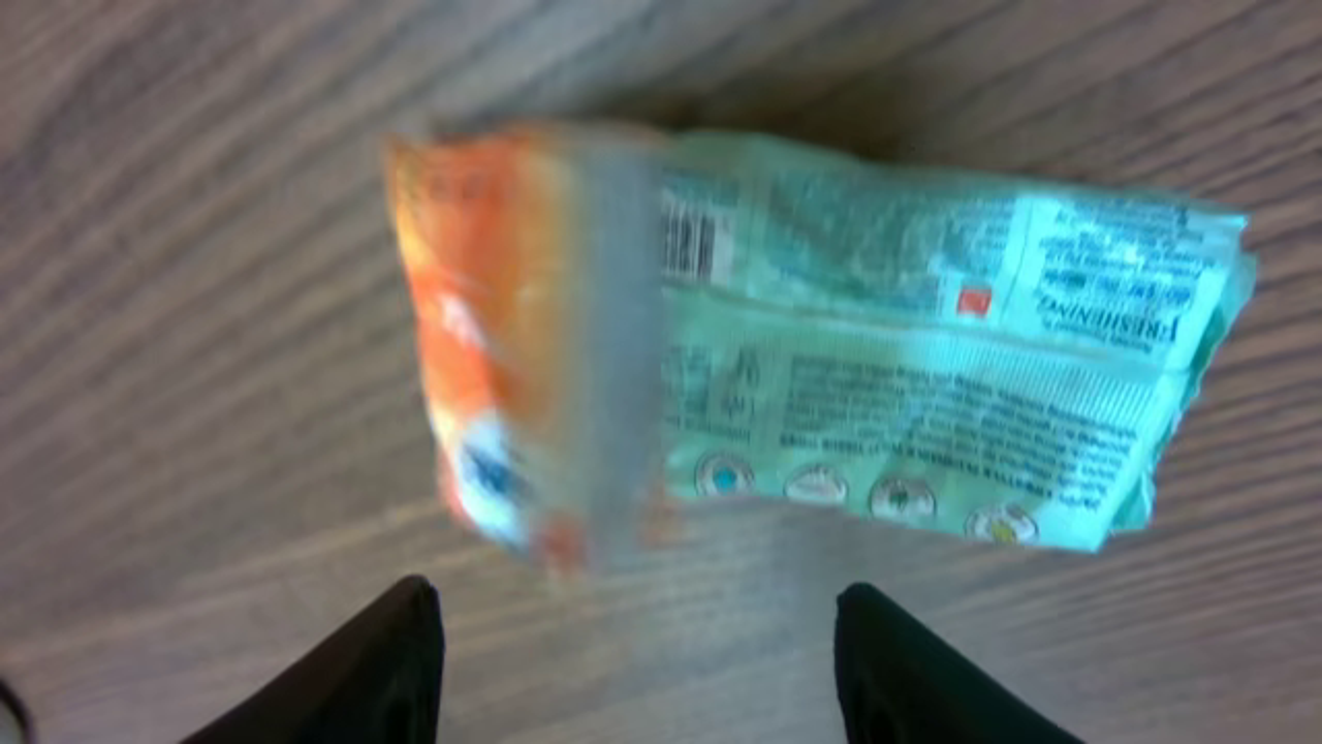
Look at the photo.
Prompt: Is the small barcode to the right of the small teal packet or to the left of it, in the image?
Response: left

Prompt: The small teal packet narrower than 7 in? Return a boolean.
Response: true

